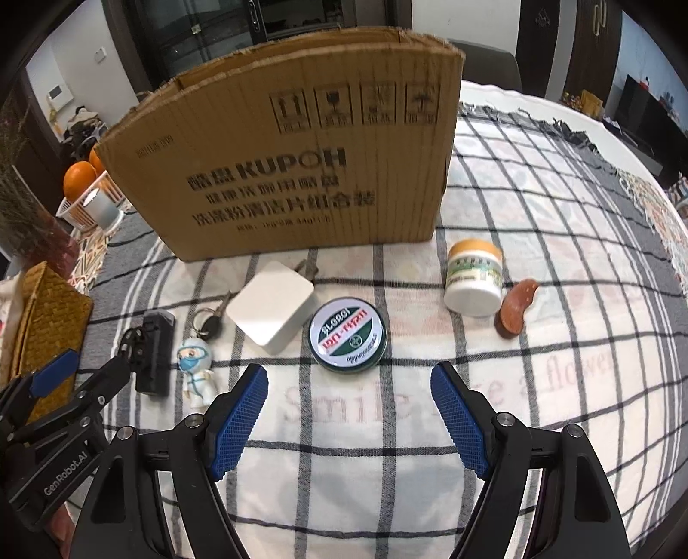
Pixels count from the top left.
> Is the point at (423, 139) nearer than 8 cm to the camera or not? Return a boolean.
false
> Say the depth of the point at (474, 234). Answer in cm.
approximately 20.5 cm
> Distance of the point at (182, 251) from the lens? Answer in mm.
approximately 203 mm
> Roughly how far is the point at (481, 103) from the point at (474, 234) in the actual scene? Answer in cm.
approximately 37.3 cm
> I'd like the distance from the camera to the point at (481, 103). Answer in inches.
approximately 13.9 in
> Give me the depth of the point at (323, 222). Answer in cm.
approximately 18.0 cm
